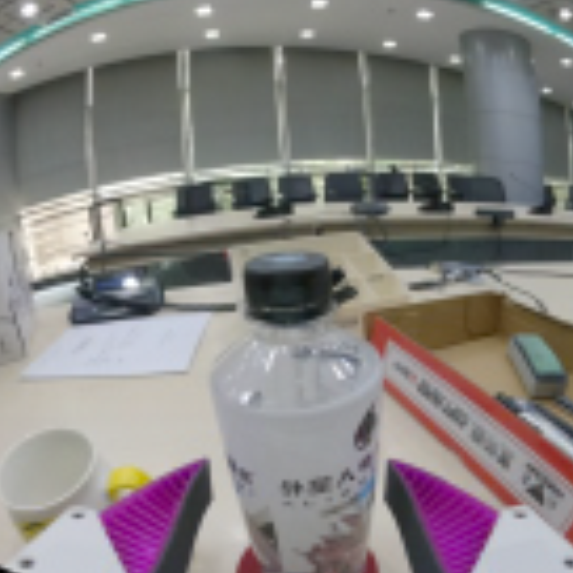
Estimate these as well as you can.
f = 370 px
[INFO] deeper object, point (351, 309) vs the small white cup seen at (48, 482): point (351, 309)
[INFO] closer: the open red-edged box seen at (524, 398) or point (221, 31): open red-edged box seen at (524, 398)
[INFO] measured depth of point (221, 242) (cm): 178
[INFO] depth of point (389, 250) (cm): 272
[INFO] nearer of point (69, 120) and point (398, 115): point (69, 120)
